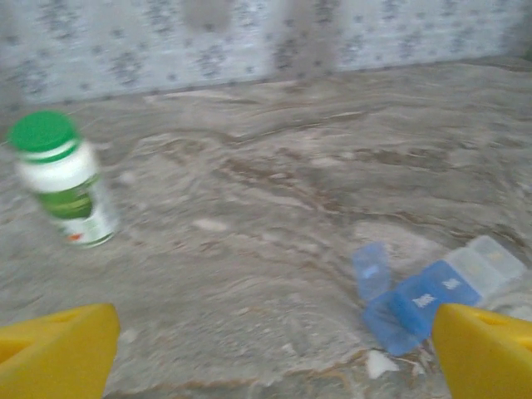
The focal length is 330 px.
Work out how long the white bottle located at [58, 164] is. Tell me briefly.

Somewhere around 4.4 inches.

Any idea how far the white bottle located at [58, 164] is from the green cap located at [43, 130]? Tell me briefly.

About 0.9 inches.

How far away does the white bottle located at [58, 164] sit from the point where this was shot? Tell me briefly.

8.6 inches from the camera.

